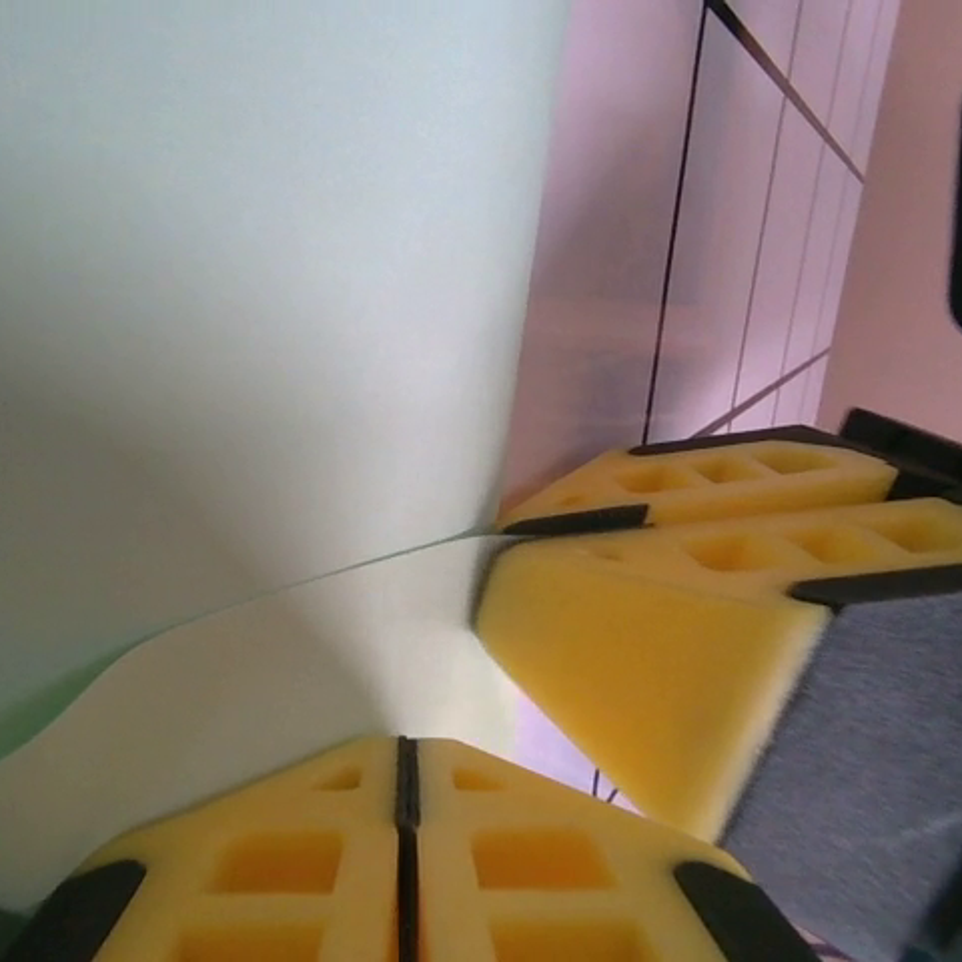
<question>What's the fingertip-to-target distance if the target is the paper near (159, 301) in cm? Just the number.</question>
<answer>6</answer>
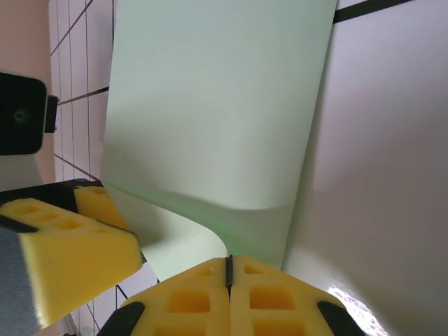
<question>What's the fingertip-to-target distance if the target is the curled sheet near (217, 105) in cm? Just the number.</question>
<answer>6</answer>
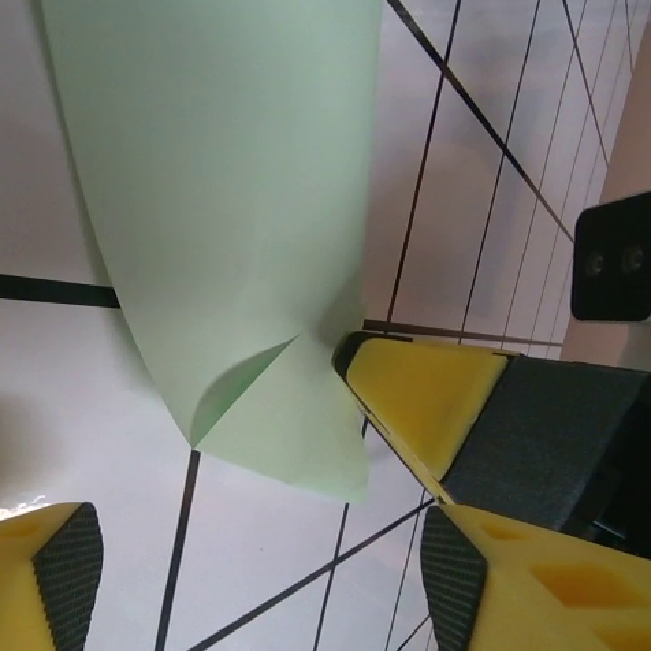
<question>What's the fingertip-to-target distance if the target is the thin matte mint sheet near (230, 205) in cm? Just the number.</question>
<answer>7</answer>
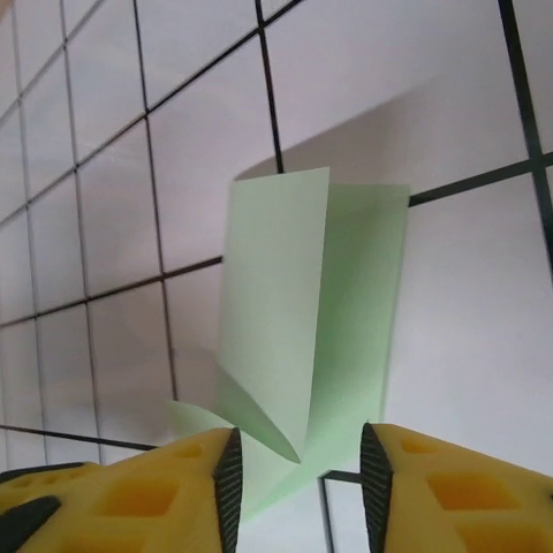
<question>What's the fingertip-to-target distance if the target is the paper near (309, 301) in cm? Just the number.</question>
<answer>10</answer>
